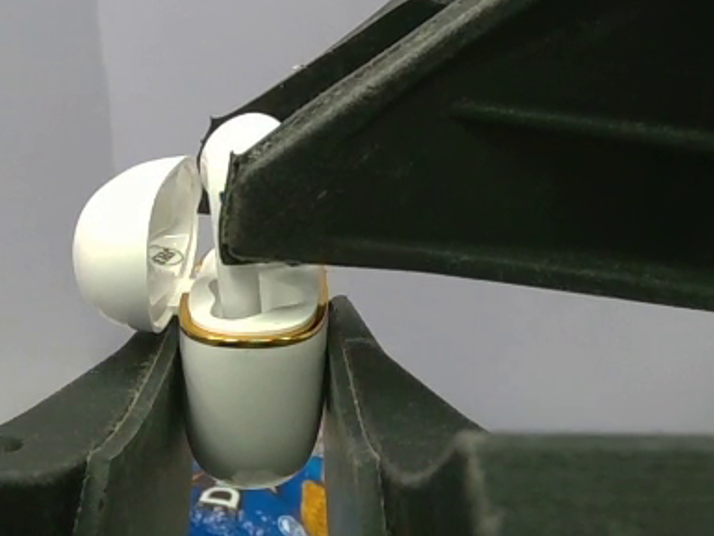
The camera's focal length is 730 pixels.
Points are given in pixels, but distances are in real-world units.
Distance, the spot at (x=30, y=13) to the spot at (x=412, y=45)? 76.0 centimeters
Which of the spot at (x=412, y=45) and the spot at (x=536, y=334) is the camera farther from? the spot at (x=536, y=334)
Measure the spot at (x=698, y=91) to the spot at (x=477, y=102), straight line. 3.5 centimeters
